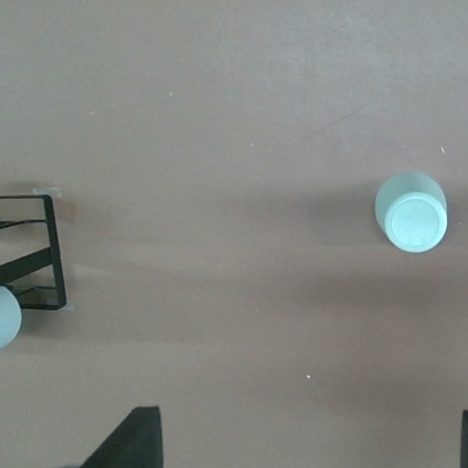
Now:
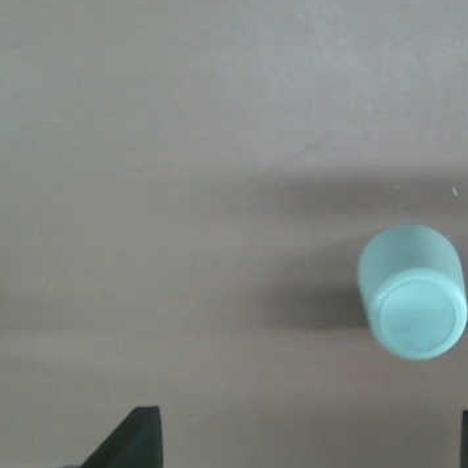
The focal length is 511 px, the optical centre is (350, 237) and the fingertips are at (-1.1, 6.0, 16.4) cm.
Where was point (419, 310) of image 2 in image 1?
[416, 219]
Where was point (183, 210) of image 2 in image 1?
[257, 158]
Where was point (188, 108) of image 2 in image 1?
[263, 87]
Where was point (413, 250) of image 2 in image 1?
[413, 183]
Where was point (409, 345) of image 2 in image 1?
[408, 241]
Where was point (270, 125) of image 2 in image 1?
[318, 101]
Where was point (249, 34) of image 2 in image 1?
[306, 39]
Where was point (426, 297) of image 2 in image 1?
[421, 211]
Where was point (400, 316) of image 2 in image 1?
[404, 222]
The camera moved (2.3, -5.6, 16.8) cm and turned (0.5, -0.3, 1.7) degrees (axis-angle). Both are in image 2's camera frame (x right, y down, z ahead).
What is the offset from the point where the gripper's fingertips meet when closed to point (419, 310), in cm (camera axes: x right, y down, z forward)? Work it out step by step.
Match in image 1: (416, 219)
Lens distortion: small
With the camera's turn undone = (416, 219) rotated by (-0.5, 0.3, -1.7) degrees = (418, 221)
Shift in y = 221 - 310 = -89 px
Pixels from centre = 221 - 237 = -16 px
Depth = (focal length * move down - pixels from centre * move ahead) / shift = (511 * (-5.6) - (-16) * 16.8) / (-89) = (-2861.6 - (-268.8)) / (-89) = -2592.8 / (-89) = 29.1 cm
Right of the camera = (x - centre x) * depth / focal length = (419 - 350) * 29.1 / 511 = 3.9 cm
Down from the camera = (y - centre y) * depth / focal length = (310 - 237) * 29.1 / 511 = 4.2 cm
Offset = (right, down, depth) - fingertips = (3.9, 4.2, 29.1) - (-1.1, 6.0, 16.4) = (5.0, -1.8, 12.7) cm
Would the fingertips close on that exact spot? no
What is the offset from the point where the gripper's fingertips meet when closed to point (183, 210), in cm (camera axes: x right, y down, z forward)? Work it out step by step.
Match in image 1: (257, 158)
Lens distortion: small
With the camera's turn undone = (257, 158) rotated by (-0.5, 0.3, -1.7) degrees = (258, 165)
Shift in x = 258 - 183 = 75 px
Pixels from centre = 258 - 350 = -92 px
Depth = (focal length * move right - pixels from centre * move ahead) / shift = (511 * 2.3 - (-92) * 16.8) / 75 = (1175.3 - (-1545.6)) / 75 = 2720.9 / 75 = 36.3 cm
Right of the camera = (x - centre x) * depth / focal length = (183 - 350) * 36.3 / 511 = -11.9 cm
Down from the camera = (y - centre y) * depth / focal length = (210 - 237) * 36.3 / 511 = -1.9 cm
Offset = (right, down, depth) - fingertips = (-11.9, -1.9, 36.3) - (-1.1, 6.0, 16.4) = (-10.8, -7.9, 19.9) cm
Would the fingertips close on that exact spot? no
